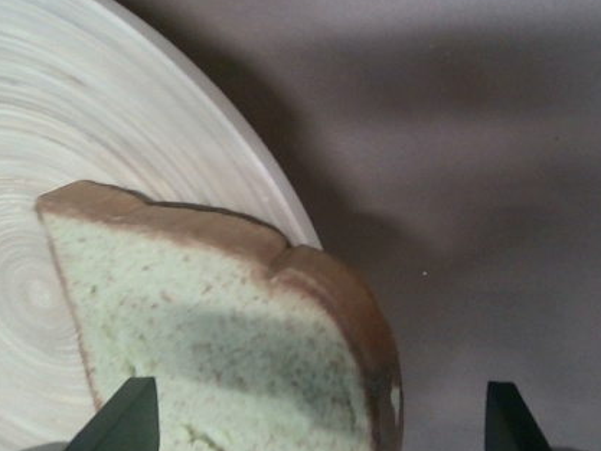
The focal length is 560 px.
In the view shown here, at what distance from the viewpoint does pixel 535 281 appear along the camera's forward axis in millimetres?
199

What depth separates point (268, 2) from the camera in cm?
19.3

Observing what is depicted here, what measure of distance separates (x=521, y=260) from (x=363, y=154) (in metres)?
0.069

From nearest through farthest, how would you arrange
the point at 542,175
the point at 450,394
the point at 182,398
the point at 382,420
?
the point at 382,420 < the point at 542,175 < the point at 182,398 < the point at 450,394

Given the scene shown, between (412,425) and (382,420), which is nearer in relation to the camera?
(382,420)

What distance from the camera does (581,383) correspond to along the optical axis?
0.685ft

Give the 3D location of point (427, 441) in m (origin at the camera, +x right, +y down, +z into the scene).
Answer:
(0.056, 0.094, 0.243)

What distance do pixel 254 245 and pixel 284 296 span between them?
19 millimetres

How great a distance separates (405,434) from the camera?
0.245 metres

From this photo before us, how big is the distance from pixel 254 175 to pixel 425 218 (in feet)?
0.219

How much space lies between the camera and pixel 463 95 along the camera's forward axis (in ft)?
0.597

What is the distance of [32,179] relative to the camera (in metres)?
0.241

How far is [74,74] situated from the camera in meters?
0.200

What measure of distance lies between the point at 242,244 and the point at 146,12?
0.102 m

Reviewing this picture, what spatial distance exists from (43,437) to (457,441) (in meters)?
0.205

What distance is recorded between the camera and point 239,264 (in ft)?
0.550

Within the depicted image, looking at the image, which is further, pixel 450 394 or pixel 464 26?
pixel 450 394

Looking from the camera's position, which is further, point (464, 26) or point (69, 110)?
point (69, 110)

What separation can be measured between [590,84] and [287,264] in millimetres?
112

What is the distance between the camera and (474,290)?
0.208 metres

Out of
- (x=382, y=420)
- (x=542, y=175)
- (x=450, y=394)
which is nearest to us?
(x=382, y=420)

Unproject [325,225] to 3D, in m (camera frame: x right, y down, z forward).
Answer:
(0.010, 0.000, 0.219)

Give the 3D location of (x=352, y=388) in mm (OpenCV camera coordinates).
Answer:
(15, 45, 158)
